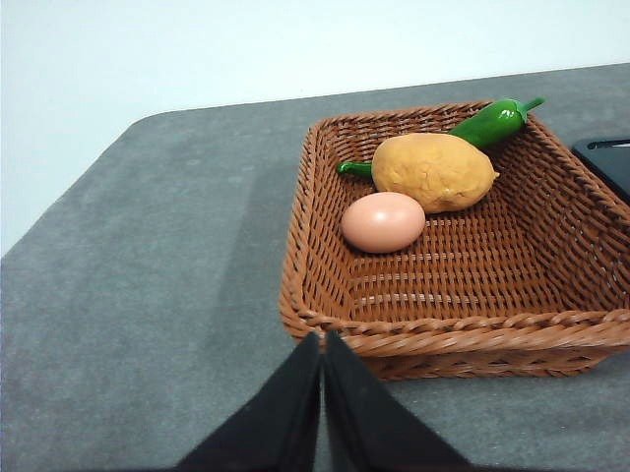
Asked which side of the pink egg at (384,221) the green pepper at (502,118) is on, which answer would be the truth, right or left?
right
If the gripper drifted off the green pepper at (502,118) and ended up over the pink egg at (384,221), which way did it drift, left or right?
left
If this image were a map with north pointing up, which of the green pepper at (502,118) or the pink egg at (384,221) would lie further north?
the green pepper
